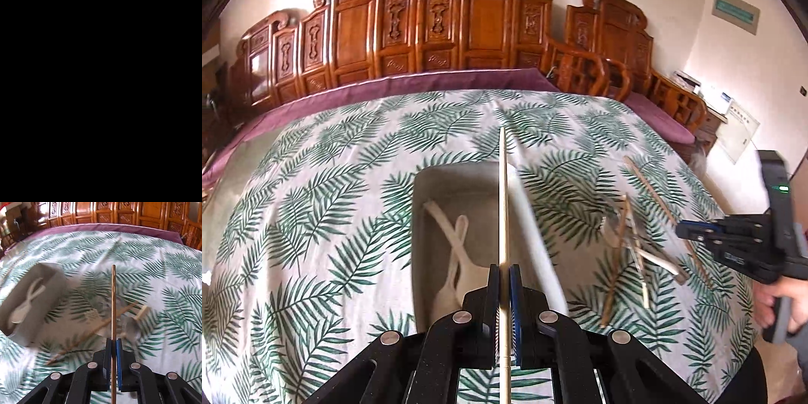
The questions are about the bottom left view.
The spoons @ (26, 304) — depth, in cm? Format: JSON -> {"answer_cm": 25.8}
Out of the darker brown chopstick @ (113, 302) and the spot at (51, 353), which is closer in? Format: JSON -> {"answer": "darker brown chopstick @ (113, 302)"}
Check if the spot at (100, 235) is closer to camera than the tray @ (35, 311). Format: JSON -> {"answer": false}
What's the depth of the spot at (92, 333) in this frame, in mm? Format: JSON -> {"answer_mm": 211}
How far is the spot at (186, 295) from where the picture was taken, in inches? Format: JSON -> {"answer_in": 9.4}
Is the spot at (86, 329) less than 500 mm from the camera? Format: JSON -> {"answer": true}
